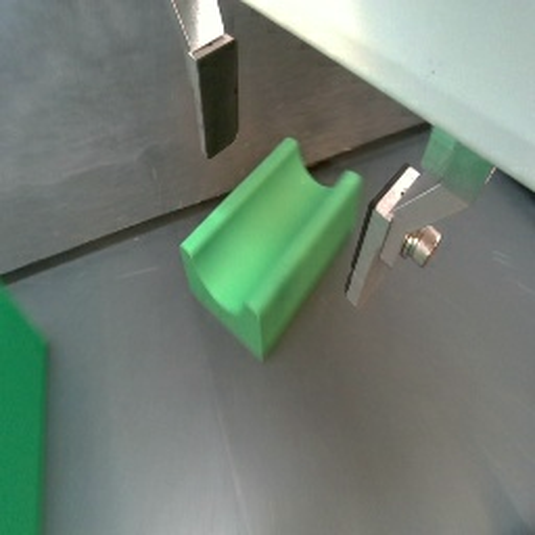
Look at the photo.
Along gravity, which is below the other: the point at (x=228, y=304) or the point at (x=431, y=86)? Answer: the point at (x=228, y=304)
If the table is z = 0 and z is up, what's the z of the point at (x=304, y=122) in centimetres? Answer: ~2.7 cm
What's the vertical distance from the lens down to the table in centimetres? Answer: ~16.6 cm
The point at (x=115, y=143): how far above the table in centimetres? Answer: ~4.1 cm
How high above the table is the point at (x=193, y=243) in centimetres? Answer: ~3.5 cm
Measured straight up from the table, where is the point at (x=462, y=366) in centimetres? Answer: ~0.0 cm
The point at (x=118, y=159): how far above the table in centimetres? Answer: ~3.5 cm
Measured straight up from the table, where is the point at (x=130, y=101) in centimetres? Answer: ~5.5 cm
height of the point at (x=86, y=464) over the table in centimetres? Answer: ~0.0 cm
